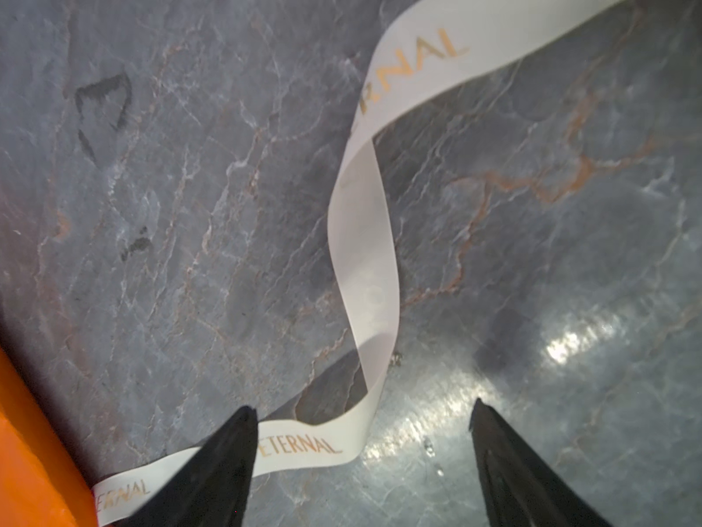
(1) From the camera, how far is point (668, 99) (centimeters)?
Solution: 7.5 cm.
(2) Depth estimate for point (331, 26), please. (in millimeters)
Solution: 102 mm.
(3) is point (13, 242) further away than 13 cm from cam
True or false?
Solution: True.
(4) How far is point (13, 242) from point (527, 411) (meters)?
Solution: 0.308 m.
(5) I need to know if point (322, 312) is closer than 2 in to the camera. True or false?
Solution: False.
